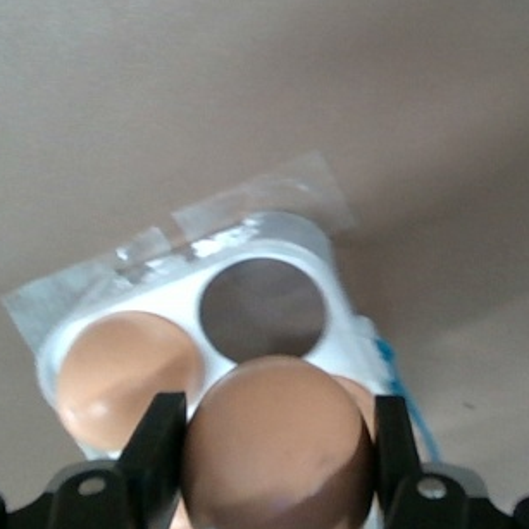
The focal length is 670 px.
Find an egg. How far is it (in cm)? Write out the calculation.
Position in the image: (128, 357)
Edges: (60, 418), (183, 332)
Apparent span = √((183 − 60)² + (418 − 332)²) = 150 px
True span ≈ 4.1 cm
Distance = focal length × true span ÷ apparent span = 670 × 4.1 ÷ 150 = 18.3 cm
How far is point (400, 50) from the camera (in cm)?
21.6
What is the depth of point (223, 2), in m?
0.211
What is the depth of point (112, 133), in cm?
22.5
